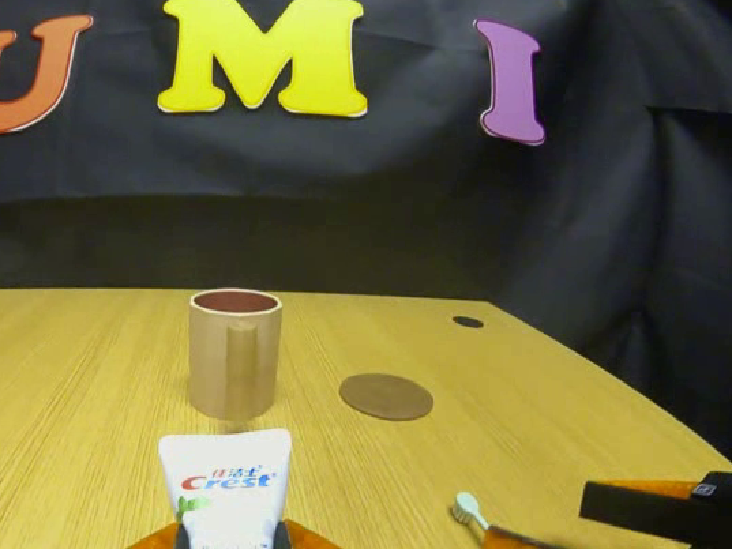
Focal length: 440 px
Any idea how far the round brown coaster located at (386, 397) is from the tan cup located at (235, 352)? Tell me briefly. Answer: About 6.5 inches.
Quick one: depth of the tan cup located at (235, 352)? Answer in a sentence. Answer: It's 10.8 inches away.
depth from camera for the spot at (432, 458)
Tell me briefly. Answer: 11.7 inches, roughly.
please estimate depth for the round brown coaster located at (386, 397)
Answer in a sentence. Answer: It's 15.0 inches away.
